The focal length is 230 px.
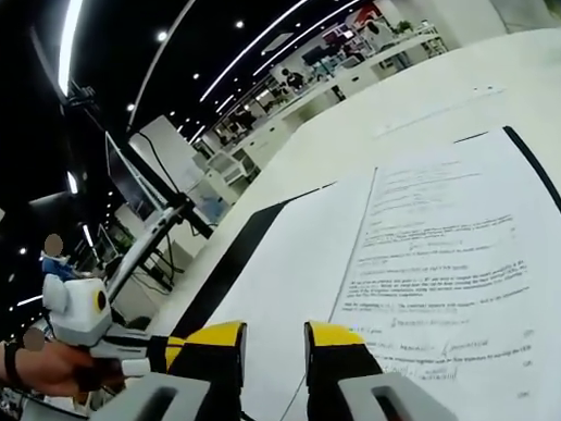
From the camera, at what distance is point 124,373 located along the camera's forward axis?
143 mm

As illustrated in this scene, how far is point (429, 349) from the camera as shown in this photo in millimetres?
89

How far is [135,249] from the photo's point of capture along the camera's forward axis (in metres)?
0.467

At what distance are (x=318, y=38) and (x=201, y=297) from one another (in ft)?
21.727

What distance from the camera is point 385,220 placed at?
7.93 inches

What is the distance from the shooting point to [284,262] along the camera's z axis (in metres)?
0.268

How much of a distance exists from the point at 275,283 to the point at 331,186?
0.569 ft

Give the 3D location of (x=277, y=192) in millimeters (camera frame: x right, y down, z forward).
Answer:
(-6, -41, 508)

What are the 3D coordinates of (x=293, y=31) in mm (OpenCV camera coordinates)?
(381, -4684, 4641)

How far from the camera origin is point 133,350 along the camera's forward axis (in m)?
0.175

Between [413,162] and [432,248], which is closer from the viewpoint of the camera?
[432,248]

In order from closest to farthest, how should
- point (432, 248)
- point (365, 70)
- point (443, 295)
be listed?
point (443, 295) → point (432, 248) → point (365, 70)

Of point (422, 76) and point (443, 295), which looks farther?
point (422, 76)

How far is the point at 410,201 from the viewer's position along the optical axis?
195mm

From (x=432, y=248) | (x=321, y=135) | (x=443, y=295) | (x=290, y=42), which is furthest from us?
(x=290, y=42)

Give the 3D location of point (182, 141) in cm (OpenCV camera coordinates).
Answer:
(-206.8, -148.6, 443.0)

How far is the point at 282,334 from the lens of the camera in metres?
0.176

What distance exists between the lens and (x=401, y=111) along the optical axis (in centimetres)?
39.9

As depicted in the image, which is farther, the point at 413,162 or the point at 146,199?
the point at 146,199

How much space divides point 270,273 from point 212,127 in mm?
5605

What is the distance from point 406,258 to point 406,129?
0.269 meters

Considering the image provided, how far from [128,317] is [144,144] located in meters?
3.779

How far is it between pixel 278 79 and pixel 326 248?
613.8cm
